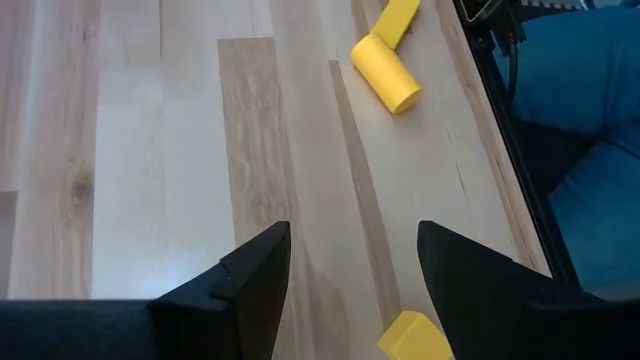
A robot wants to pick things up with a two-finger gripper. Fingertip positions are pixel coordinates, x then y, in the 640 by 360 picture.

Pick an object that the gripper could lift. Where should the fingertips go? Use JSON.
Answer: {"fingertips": [[347, 96], [412, 68]]}

